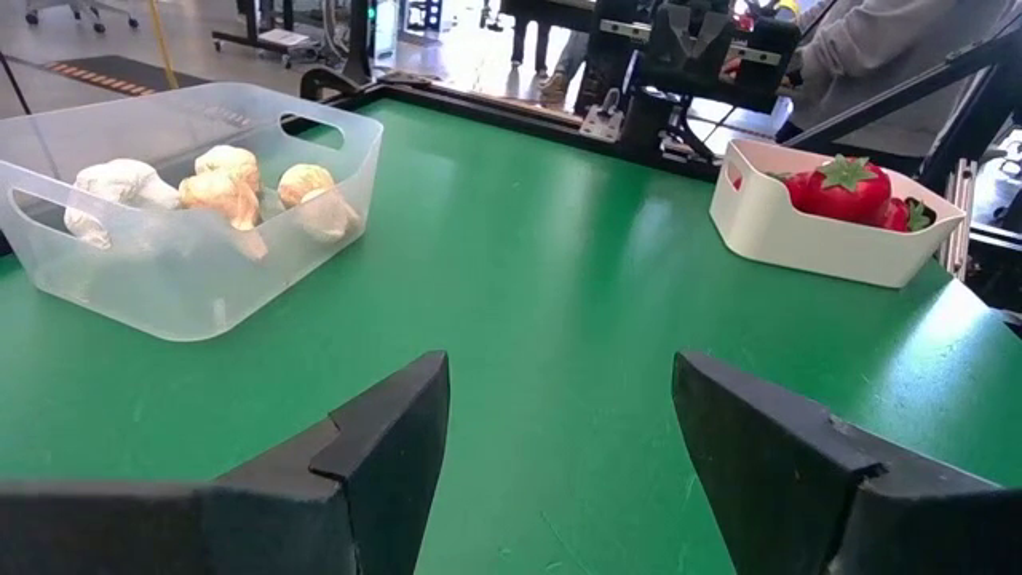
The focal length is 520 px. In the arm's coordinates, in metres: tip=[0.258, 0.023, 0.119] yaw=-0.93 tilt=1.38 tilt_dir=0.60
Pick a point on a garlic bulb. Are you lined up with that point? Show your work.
Garlic bulb: pixel (229, 158)
Spot straight below the gripper: below the picture
Gap right in the picture ≈ -0.203 m
Gap up in the picture ≈ 0.276 m
Picture right, in the arm's axes = (cos(yaw), sin(yaw)) = (cos(-0.93), sin(-0.93)) = (0.598, -0.802)
Picture up, in the arm's axes = (-sin(yaw), cos(yaw)) = (0.802, 0.598)
Move = gap right × picture right + gap up × picture up = -0.203 × (0.598, -0.802) + 0.276 × (0.802, 0.598) = (0.100, 0.328) m
Target = tip + move = (0.258, 0.023) + (0.100, 0.328) = (0.358, 0.351) m
Distance to move = √(0.100² + 0.328²) = 0.343 m
Lined up (within 0.02 m)? 0.343 ≥ 0.02, so no
